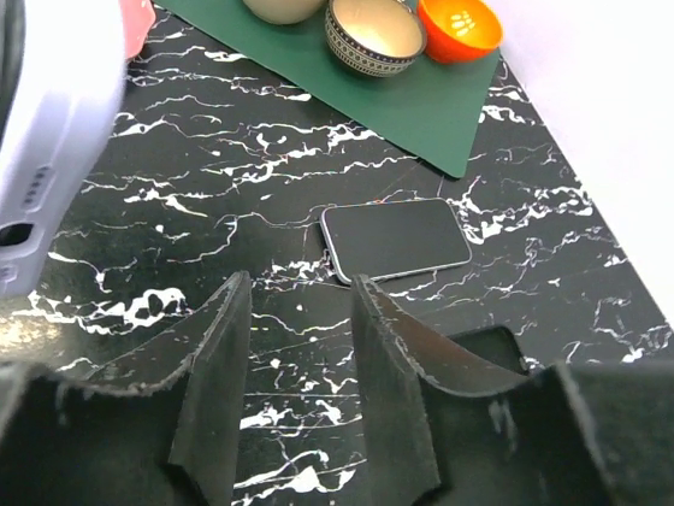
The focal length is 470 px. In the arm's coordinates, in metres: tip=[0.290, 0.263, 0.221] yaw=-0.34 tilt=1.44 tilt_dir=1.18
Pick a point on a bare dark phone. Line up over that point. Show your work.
Bare dark phone: at (396, 239)
Where the gripper would land: (195, 406)
Gap right in the image: about 0.162 m
Gap up in the image: about 0.151 m
Image right, in the arm's axes = (cos(yaw), sin(yaw)) = (cos(-0.34), sin(-0.34)) = (0.943, -0.333)
Image up, in the arm's axes = (-sin(yaw), cos(yaw)) = (0.333, 0.943)
Move = gap right * image right + gap up * image up = 0.162 * (0.943, -0.333) + 0.151 * (0.333, 0.943) = (0.203, 0.088) m
Goal = tip + move = (0.290, 0.263) + (0.203, 0.088) = (0.493, 0.351) m
Length of the move = sqrt(0.203^2 + 0.088^2) = 0.221 m
Lined up already (within 0.02 m)? 0.221 >= 0.02, so no
